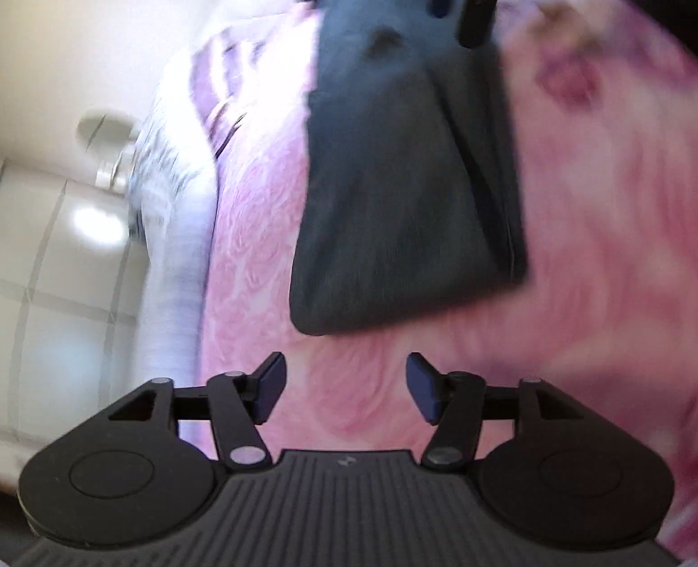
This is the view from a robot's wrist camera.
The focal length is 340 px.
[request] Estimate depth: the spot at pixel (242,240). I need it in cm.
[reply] 57.9 centimeters
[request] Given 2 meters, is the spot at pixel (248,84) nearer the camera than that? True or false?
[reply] True
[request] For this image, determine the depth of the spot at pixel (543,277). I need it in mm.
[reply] 152 millimeters
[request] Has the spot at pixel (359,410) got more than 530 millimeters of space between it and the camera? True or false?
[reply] False
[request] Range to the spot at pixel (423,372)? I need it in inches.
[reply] 4.5 inches
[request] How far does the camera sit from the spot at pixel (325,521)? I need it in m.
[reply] 0.043 meters
